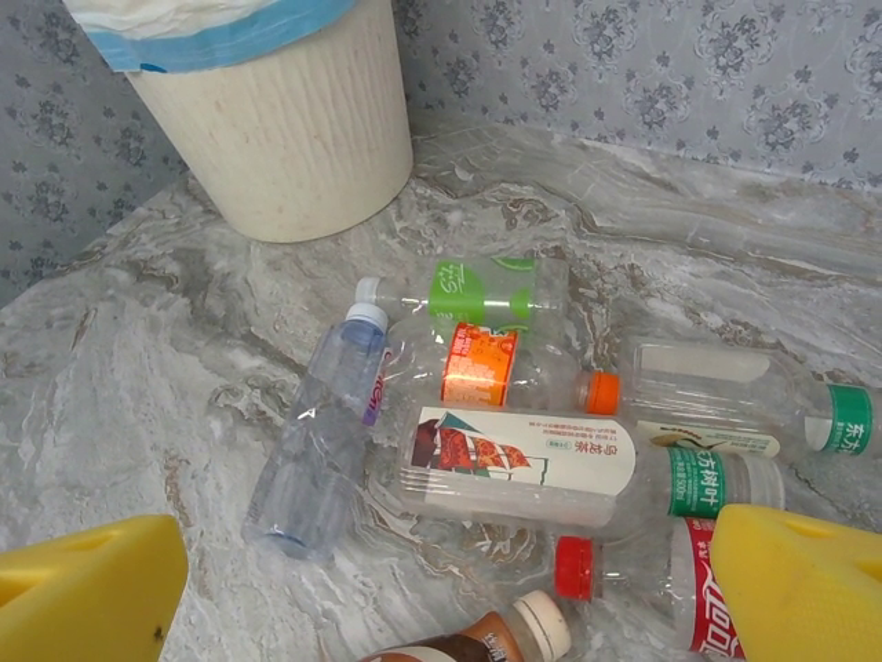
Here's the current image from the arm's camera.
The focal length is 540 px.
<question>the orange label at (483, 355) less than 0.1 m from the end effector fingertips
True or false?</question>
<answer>False.</answer>
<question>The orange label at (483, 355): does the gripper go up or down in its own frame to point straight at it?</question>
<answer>down</answer>
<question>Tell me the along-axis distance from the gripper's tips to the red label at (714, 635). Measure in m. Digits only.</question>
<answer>0.087</answer>
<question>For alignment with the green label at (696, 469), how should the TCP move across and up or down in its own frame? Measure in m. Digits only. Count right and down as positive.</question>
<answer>0.134, 0.115</answer>
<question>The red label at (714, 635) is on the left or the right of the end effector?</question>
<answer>right</answer>
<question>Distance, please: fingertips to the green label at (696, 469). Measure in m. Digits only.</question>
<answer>0.236</answer>
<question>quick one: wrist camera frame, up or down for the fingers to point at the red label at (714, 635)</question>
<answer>down</answer>
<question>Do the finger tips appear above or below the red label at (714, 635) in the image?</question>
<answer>Above.</answer>
